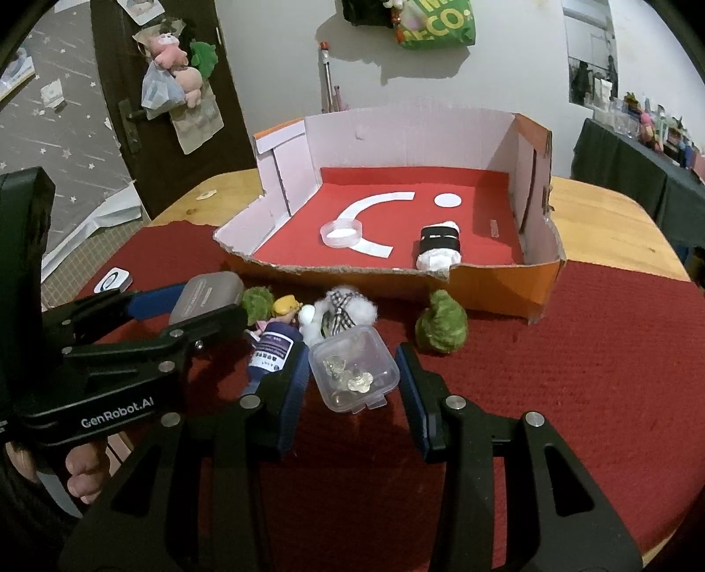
[request] How far into the scene is the point at (419, 389), counting from the camera?
[reply] 0.083 m.
[request] Tell me how far into the scene the point at (161, 105) sits, measured from the camera.
[reply] 0.762 m.
[request] Distance between the point at (161, 105) and the point at (401, 61) please
[reply] 1.066 m.
